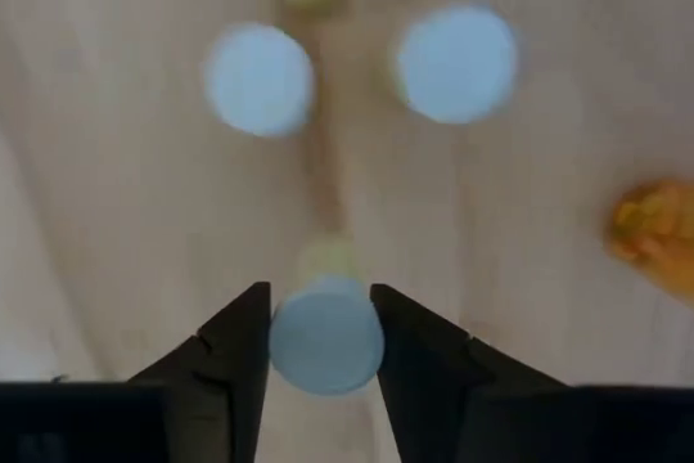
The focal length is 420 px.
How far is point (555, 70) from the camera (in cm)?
15.1
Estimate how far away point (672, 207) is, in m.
0.151
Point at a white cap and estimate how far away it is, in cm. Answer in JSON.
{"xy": [260, 84], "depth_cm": 10.3}
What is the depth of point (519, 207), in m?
0.169
